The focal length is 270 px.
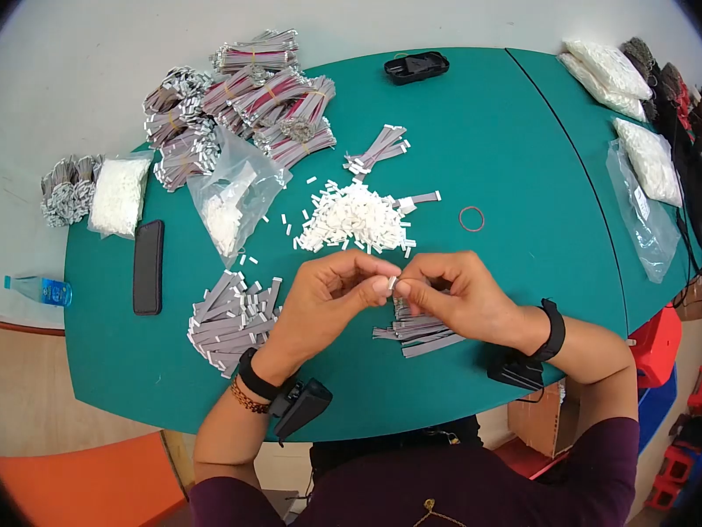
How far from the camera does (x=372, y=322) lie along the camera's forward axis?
1.002 feet

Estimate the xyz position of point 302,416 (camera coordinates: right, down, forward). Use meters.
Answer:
(-0.045, 0.145, 0.222)

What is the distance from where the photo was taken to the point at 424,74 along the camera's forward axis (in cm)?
35.1

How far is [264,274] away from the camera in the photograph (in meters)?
0.337

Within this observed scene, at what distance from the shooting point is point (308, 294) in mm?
220

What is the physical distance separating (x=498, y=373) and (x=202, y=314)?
1.162 ft

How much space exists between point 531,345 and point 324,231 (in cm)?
26.6

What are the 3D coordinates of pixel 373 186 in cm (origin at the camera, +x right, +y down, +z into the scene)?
(3.0, -9.9, 33.8)

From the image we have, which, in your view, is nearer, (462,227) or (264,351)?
(264,351)

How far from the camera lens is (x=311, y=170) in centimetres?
35.6

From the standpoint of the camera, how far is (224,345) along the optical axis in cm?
30.2

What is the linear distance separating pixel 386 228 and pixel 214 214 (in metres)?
0.240

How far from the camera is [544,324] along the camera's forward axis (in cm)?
20.3

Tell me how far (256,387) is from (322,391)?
65 mm

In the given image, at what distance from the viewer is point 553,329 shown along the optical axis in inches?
7.86

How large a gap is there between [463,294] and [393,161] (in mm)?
211

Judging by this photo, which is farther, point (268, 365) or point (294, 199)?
point (294, 199)

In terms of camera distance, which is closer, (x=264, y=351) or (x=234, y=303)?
(x=264, y=351)

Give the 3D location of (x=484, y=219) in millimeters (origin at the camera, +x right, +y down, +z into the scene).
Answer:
(171, -56, 312)

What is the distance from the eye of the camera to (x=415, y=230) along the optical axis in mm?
322

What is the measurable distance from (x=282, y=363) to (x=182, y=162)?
0.347 meters
